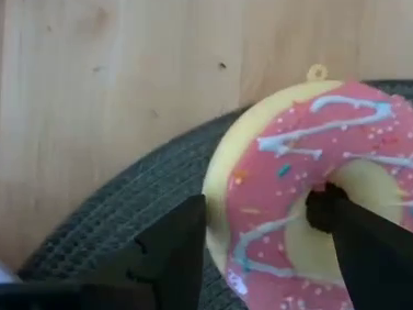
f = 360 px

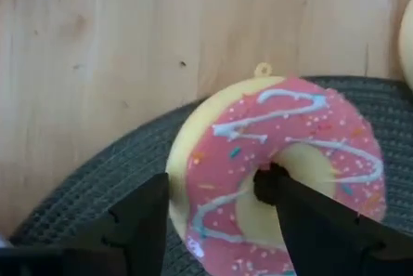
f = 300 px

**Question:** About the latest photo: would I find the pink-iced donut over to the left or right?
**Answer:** right

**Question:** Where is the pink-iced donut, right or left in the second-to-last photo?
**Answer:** right

